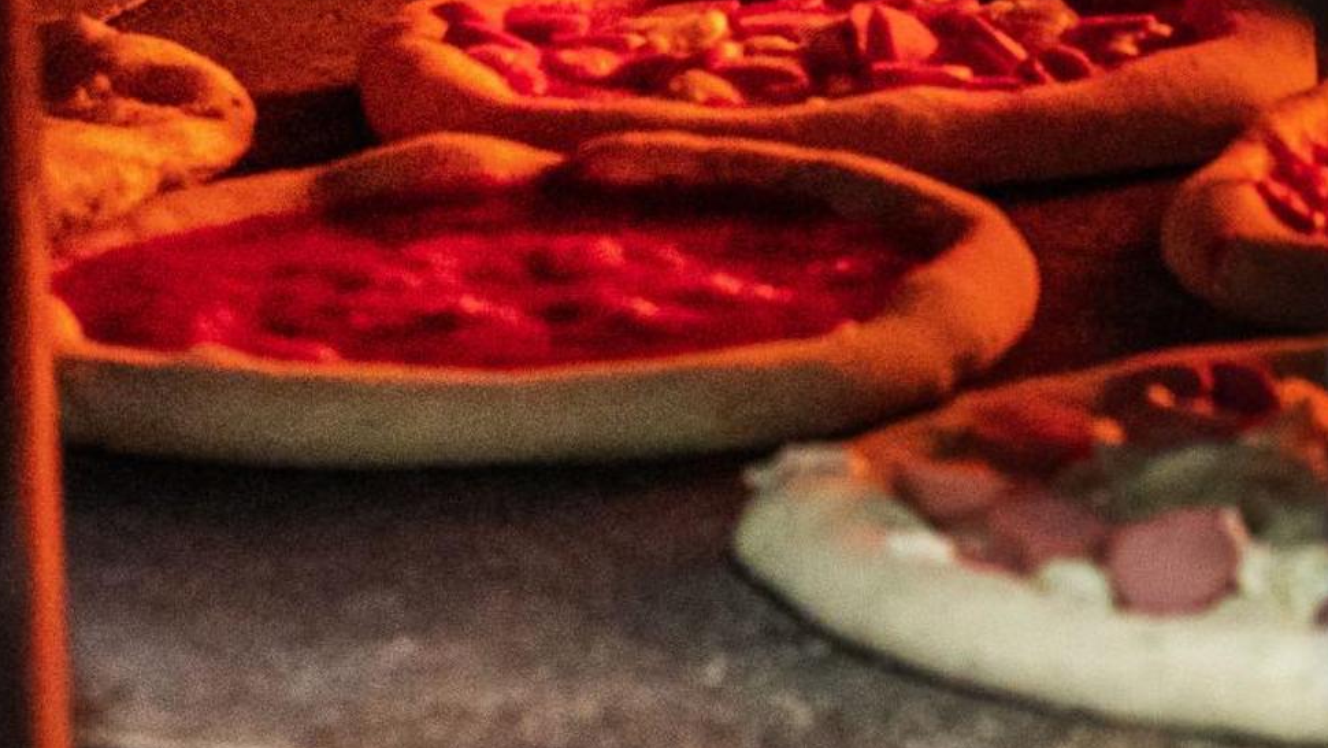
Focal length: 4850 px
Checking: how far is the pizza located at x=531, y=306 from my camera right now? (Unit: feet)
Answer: Around 5.2 feet.
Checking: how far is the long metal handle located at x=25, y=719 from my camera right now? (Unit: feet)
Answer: Around 3.8 feet.
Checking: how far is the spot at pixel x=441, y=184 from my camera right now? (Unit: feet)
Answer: Around 5.5 feet.
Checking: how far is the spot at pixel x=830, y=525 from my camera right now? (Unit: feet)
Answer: Around 4.5 feet.
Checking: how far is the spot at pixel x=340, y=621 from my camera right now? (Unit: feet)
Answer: Around 4.5 feet.
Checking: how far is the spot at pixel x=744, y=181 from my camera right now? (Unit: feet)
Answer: Around 5.4 feet.
